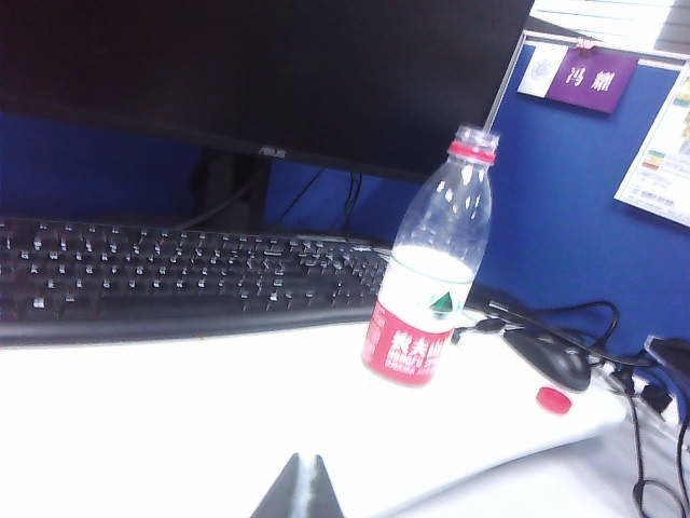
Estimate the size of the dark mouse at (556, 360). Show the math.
Real span ≈ 10.7 cm
Edges: (503, 334), (590, 377)
Span in pixels = sqrt((590 - 503)^2 + (377 - 334)^2) = 97 px
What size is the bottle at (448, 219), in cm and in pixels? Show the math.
Real span ≈ 18.5 cm
Edges: (390, 376), (482, 131)
Span in pixels = sqrt((482 - 390)^2 + (376 - 131)^2) = 262 px
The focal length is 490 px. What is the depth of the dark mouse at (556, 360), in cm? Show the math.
Distance from the camera = focal length * real span / span in pixels = 490 * 10.7 / 97 = 54.1 cm
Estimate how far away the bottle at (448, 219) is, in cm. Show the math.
Distance from the camera = focal length * real span / span in pixels = 490 * 18.5 / 262 = 34.6 cm
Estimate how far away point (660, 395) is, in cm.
60.4
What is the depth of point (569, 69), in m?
0.777
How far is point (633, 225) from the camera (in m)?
0.710
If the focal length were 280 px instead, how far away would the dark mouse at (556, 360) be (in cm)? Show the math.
Distance from the camera = focal length * real span / span in pixels = 280 * 10.7 / 97 = 30.9 cm
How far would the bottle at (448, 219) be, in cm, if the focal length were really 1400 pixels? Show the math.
Distance from the camera = focal length * real span / span in pixels = 1400 * 18.5 / 262 = 98.9 cm
